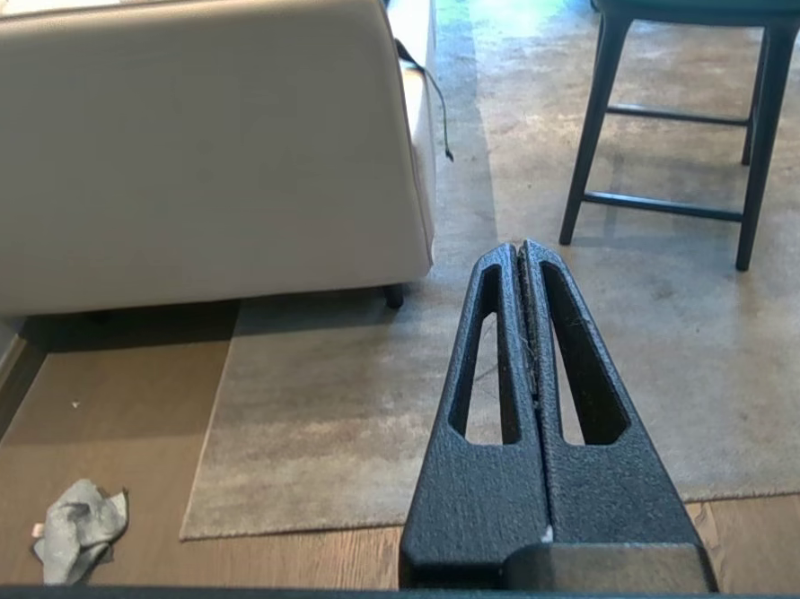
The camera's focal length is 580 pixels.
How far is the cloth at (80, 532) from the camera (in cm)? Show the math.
Physical size ≈ 11.9 cm
Endpoints: (47, 508), (108, 554)
Size in pixels = sqrt((108 - 47)^2 + (554 - 508)^2) = 76 px
Depth = focal length * physical size / size in pixels = 580 * 11.9 / 76 = 90.8 cm
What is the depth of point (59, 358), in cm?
119.9
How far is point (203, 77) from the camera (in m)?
0.740
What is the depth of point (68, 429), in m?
1.088
